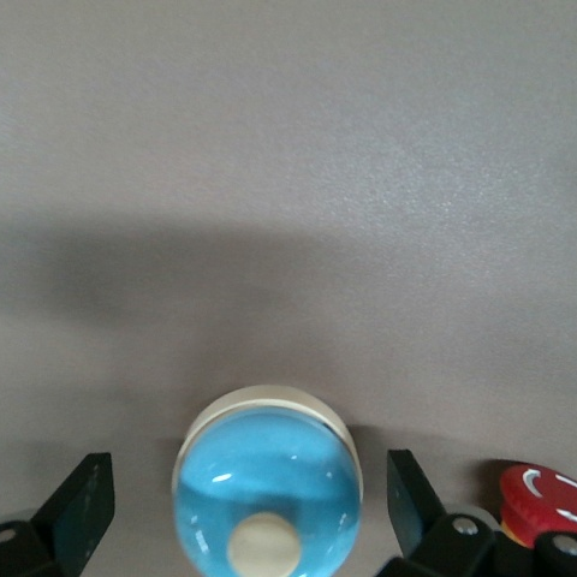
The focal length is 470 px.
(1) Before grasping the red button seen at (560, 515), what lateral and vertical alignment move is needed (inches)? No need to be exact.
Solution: 4 to the right, 0 down
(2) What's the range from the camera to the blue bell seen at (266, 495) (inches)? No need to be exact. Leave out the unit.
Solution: 5
